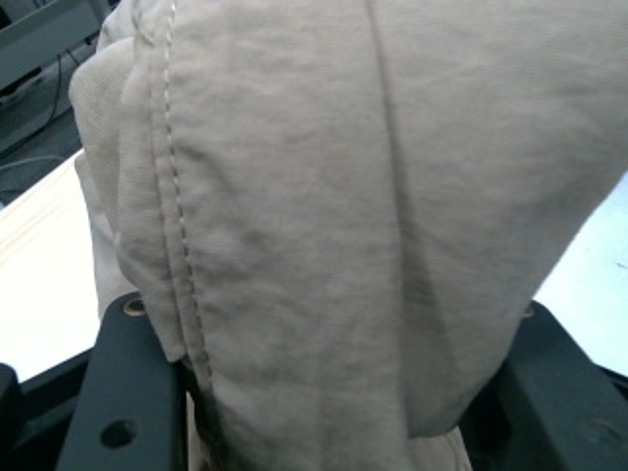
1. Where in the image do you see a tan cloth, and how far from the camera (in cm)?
(328, 214), 6 centimeters
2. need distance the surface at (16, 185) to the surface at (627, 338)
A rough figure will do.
164 centimeters
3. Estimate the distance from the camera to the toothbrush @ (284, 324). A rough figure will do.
no toothbrush in view
